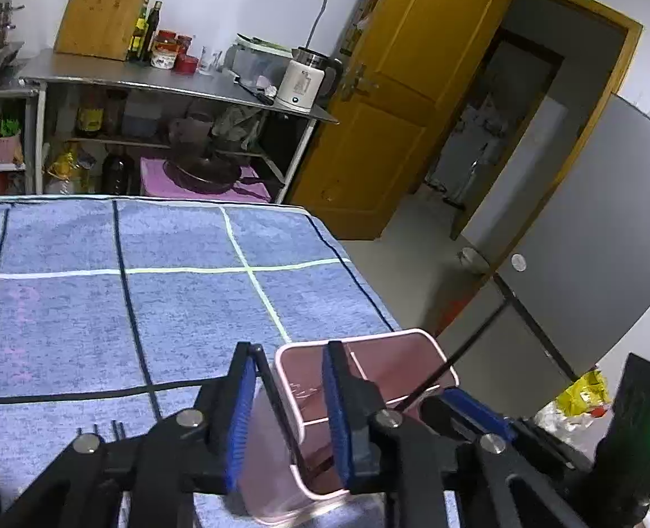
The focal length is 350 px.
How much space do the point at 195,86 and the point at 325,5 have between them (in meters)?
0.852

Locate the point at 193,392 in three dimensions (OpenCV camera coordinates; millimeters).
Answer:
(-120, 120, 288)

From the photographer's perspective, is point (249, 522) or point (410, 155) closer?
point (249, 522)

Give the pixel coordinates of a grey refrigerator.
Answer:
(618, 237)

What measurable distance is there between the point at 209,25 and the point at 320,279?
51.49 inches

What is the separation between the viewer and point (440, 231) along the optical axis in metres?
3.016

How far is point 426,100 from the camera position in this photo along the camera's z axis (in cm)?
161.7

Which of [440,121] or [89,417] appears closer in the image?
[89,417]

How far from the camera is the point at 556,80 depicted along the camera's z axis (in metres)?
2.073

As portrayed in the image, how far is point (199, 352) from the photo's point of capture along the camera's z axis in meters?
0.326

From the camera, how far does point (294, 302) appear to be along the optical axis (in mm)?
448

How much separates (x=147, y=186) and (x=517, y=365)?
4.812 ft

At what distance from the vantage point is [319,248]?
0.559 meters

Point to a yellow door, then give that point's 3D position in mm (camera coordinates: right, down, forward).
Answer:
[410, 102], at (447, -805, 1570)

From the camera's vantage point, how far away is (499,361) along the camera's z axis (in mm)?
1081

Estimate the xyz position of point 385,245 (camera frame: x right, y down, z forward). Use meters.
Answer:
(0.406, -0.123, 2.302)

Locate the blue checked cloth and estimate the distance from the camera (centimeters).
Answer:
(56, 304), 27.6 centimeters

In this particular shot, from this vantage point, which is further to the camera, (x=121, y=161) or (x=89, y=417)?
(x=121, y=161)

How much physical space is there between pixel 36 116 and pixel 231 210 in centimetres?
81.4

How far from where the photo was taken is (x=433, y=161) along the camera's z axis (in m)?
3.333
